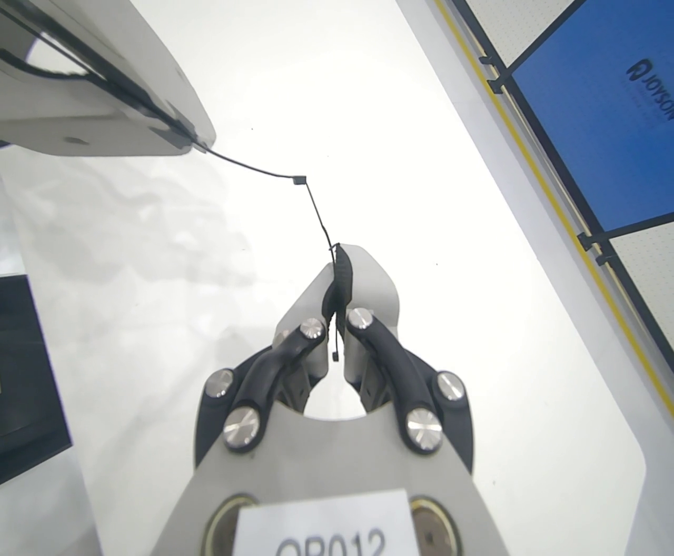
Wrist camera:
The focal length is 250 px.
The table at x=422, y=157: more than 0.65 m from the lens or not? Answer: Nope
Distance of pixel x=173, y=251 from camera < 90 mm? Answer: Nope
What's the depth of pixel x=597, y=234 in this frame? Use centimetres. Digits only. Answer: 186.9
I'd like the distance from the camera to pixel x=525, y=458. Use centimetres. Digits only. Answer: 28.1
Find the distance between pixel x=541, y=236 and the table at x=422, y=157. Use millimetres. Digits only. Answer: 1937
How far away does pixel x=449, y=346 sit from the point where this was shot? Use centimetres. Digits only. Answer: 28.6
